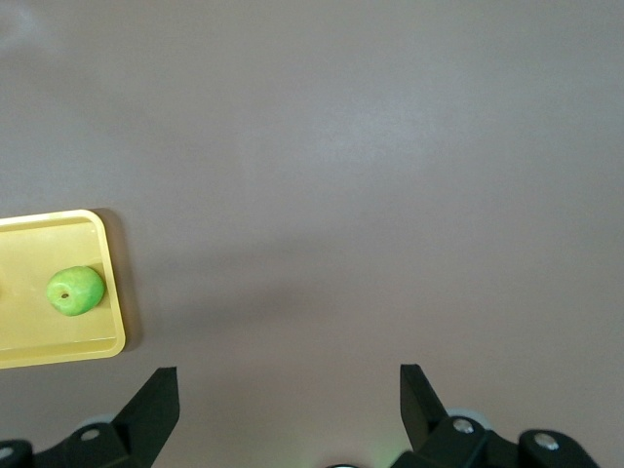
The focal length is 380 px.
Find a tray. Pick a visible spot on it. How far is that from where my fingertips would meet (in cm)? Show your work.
Where the fingertips would meet: pixel (289, 373), depth ≈ 16.4 cm
Tray: pixel (40, 244), depth ≈ 65.9 cm
Ahead = object depth - fingertip depth = 65.9 - 16.4 = 49.5 cm
Right of the fingertips ≈ -47.2 cm
Down from the fingertips ≈ -4.5 cm
Straight-line distance = √(ahead² + right² + down²) = √(49.5² + (-47.2)² + (-4.5)²) = 68.5 cm
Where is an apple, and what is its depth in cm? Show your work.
Location: (74, 292)
Opposite edges: (62, 270), (88, 309)
Size in the image = √((88 - 62)² + (309 - 270)²) = 47 px
True size ≈ 7.6 cm
Depth = focal length × true size / size in the image = 380 × 7.6 / 47 = 61.4 cm
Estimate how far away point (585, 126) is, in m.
0.62
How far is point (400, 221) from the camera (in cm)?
64.6
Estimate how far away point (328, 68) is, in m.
0.61
